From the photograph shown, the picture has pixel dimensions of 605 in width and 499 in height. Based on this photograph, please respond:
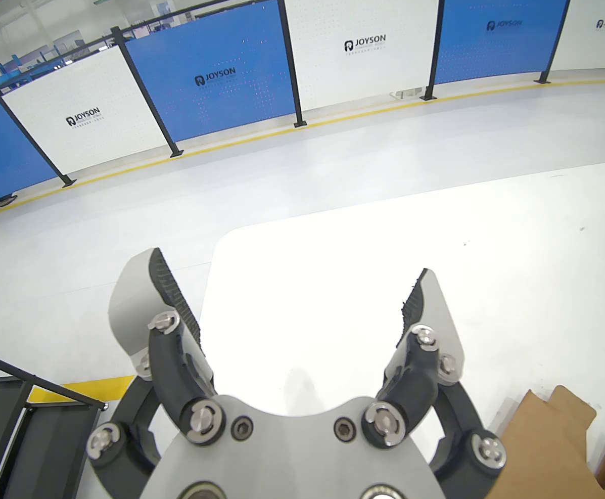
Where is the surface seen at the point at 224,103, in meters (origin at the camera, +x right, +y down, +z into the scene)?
(-0.675, -1.261, 2.073)

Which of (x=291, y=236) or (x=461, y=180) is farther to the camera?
(x=461, y=180)

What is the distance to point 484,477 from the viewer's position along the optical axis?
0.181 feet

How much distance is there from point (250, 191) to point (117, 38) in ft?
5.088

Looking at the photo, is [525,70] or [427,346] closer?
[427,346]

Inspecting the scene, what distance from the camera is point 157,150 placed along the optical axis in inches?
85.80

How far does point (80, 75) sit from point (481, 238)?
2.691 meters

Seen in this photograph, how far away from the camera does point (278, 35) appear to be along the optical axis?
6.205 feet

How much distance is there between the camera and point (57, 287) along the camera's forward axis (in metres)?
1.269

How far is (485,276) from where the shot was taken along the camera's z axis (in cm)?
30.4

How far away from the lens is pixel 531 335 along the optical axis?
0.804 ft

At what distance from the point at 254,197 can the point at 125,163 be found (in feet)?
5.079

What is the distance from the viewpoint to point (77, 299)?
1.223 m

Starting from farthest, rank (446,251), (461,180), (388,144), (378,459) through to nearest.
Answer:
(388,144), (461,180), (446,251), (378,459)

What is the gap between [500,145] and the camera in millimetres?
1760

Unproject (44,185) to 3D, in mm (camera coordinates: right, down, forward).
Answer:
(-2478, -628, 2101)

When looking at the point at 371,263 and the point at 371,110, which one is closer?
the point at 371,263

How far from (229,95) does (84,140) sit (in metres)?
1.304

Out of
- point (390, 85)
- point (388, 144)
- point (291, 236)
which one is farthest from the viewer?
point (390, 85)

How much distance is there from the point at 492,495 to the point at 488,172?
1879mm

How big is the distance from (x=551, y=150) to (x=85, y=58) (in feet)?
11.323

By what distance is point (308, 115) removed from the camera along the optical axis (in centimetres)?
233.8

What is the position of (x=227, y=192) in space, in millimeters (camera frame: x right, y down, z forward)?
(-527, -402, 1697)
